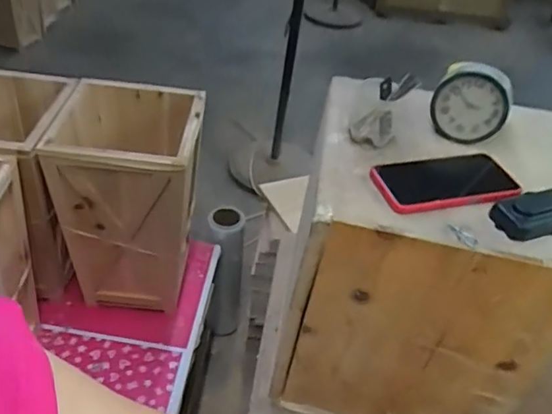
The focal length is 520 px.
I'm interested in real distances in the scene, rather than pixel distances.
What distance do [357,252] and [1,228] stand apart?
61.5 centimetres

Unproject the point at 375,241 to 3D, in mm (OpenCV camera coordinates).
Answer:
(102, 35, 539)

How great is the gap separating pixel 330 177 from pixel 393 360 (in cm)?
24.2

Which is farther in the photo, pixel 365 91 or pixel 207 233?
pixel 207 233

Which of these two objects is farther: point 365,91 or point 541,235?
point 365,91

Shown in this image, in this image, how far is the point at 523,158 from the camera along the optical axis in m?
0.656

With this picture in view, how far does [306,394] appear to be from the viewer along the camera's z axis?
0.751 metres

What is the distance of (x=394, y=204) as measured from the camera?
585 mm

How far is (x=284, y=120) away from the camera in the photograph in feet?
6.957

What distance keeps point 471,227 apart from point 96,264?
759mm

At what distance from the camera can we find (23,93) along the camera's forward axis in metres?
0.997

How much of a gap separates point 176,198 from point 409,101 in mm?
452

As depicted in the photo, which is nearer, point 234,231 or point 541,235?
point 541,235

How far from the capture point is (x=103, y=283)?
1092mm

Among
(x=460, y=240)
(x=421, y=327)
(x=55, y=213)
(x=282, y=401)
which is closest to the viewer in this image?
(x=460, y=240)

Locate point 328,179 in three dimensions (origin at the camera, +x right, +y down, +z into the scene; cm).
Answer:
(6.1, -3.2, 61.3)

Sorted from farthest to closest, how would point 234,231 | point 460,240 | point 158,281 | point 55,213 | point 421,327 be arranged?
1. point 234,231
2. point 158,281
3. point 55,213
4. point 421,327
5. point 460,240

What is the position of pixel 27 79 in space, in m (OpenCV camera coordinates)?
(-0.470, -0.241, 0.957)

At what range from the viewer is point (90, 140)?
1.031 meters

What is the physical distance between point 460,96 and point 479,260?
0.236 metres

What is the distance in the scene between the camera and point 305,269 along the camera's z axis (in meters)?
0.601

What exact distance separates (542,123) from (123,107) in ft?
2.384

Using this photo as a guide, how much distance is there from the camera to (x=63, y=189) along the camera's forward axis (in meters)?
0.900
